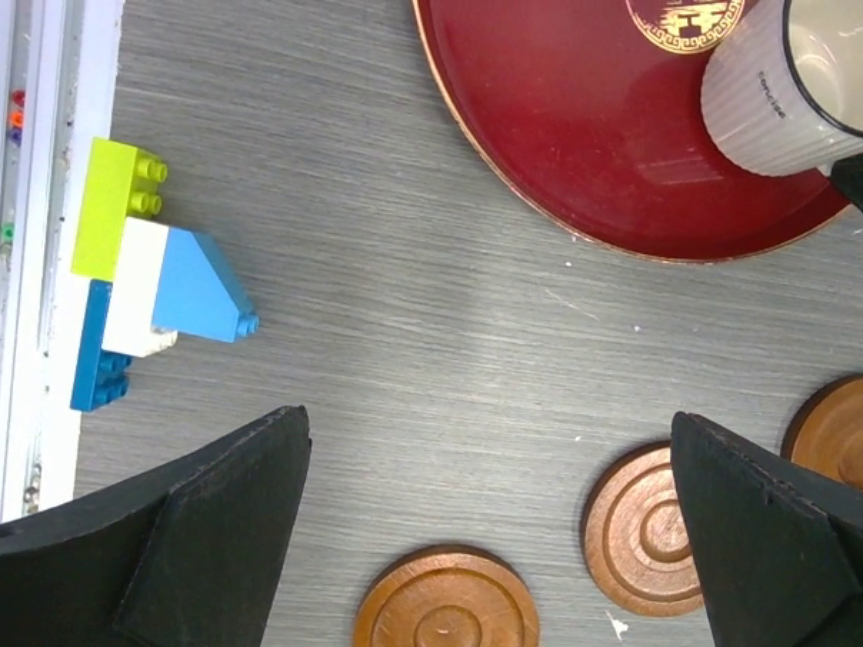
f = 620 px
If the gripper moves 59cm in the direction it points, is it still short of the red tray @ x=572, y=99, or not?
nope
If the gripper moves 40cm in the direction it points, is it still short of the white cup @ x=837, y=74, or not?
nope
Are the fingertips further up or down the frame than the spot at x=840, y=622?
up
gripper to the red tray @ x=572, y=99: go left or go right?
right
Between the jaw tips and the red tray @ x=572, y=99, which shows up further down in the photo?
the jaw tips
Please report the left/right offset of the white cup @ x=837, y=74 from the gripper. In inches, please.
right: 6.8in
